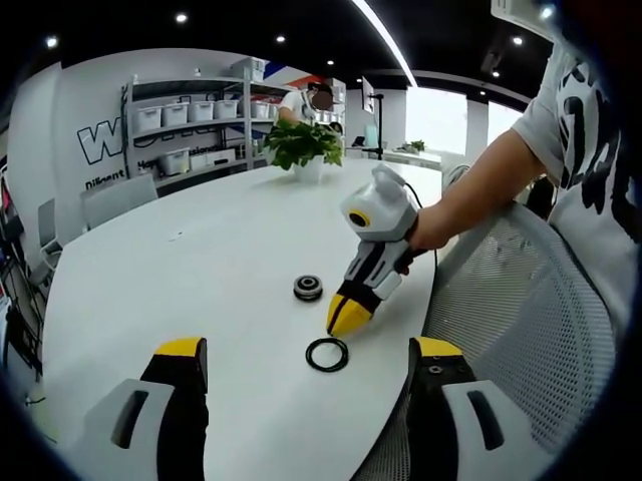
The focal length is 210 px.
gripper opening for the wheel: 4.2 cm
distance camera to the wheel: 29.7 cm
